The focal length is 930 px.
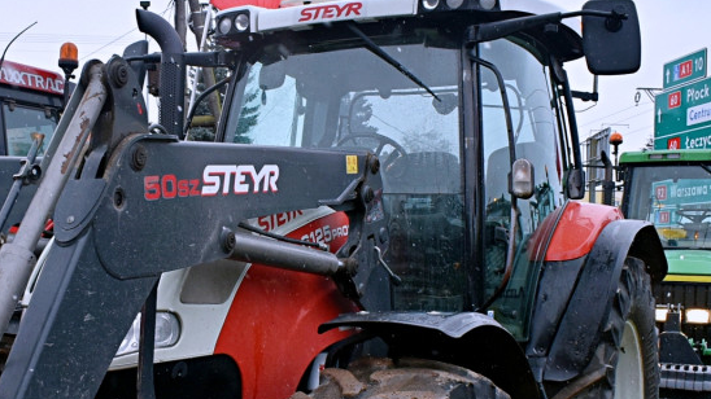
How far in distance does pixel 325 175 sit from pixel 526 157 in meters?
1.29

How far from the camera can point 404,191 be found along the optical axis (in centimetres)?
377

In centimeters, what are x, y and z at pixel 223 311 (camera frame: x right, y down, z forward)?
(-43, 37, 300)

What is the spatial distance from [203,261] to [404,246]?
4.03 ft

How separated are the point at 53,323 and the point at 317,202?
47.1 inches

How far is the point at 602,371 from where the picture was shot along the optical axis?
4.07 metres

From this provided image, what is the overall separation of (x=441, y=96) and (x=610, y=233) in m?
1.21

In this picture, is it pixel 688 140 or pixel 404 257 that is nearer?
pixel 404 257

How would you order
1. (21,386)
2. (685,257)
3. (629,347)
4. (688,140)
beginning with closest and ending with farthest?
(21,386)
(629,347)
(685,257)
(688,140)

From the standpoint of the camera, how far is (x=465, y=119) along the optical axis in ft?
12.4

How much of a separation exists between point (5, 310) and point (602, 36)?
2563 millimetres

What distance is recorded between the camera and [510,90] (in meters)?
4.10

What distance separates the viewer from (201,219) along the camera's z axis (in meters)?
2.67

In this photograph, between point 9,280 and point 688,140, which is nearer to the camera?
point 9,280

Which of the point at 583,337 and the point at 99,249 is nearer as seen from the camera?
the point at 99,249

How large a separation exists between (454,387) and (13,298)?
132 centimetres

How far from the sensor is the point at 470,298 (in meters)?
3.79

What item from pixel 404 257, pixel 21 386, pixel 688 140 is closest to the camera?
pixel 21 386

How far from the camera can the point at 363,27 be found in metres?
3.86

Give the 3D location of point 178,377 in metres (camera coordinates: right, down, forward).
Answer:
(-0.57, 0.58, 2.93)

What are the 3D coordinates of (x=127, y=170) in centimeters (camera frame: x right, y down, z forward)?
(-60, -8, 239)

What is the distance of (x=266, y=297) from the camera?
312 centimetres

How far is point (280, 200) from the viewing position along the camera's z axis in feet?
9.89
